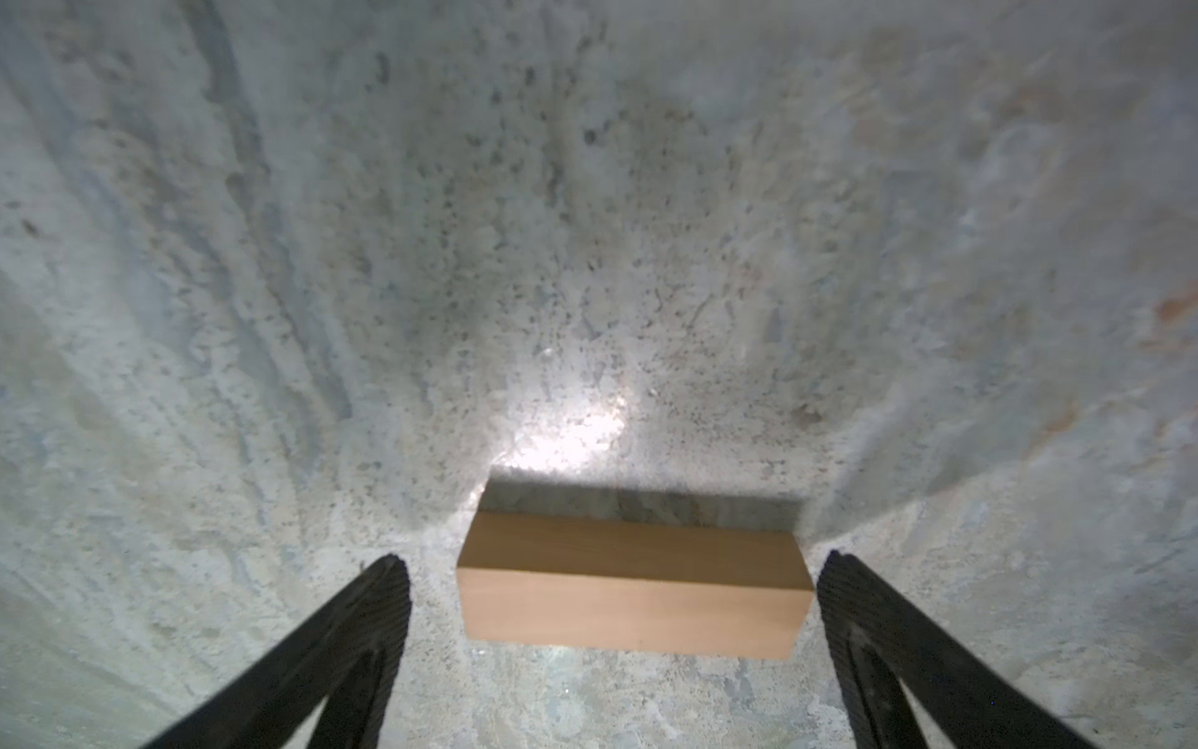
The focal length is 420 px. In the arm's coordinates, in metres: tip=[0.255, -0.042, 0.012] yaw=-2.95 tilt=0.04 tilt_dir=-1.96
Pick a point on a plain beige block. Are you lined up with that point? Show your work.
Plain beige block: at (559, 581)
Spot straight below the gripper: (611, 610)
Offset right in the picture ~ -0.011 m
Offset up in the picture ~ 0.009 m
Picture right, in the arm's axes = (cos(yaw), sin(yaw)) = (cos(-2.95), sin(-2.95)) = (-0.982, -0.190)
Picture up, in the arm's axes = (-sin(yaw), cos(yaw)) = (0.190, -0.982)
Move = offset right * picture right + offset up * picture up = -0.011 * (-0.982, -0.190) + 0.009 * (0.190, -0.982) = (0.013, -0.007) m
New position = tip + move = (0.255, -0.042) + (0.013, -0.007) = (0.268, -0.049) m
Distance to move = sqrt(0.013**2 + (-0.007)**2) = 0.015 m
Lined up (within 0.02 m)? 0.015 < 0.02, so yes
